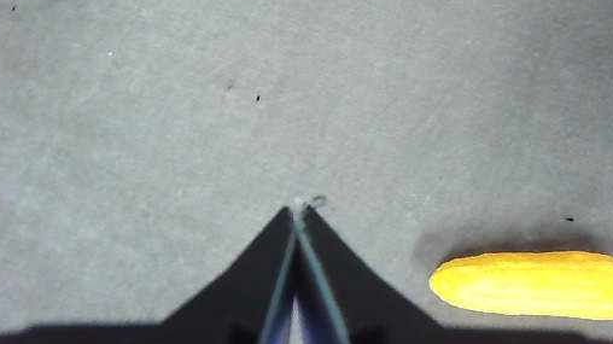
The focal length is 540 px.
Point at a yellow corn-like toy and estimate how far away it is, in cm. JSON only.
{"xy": [533, 285], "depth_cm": 35.7}
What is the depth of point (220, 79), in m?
0.431
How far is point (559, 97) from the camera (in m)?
0.416
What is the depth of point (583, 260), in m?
0.364
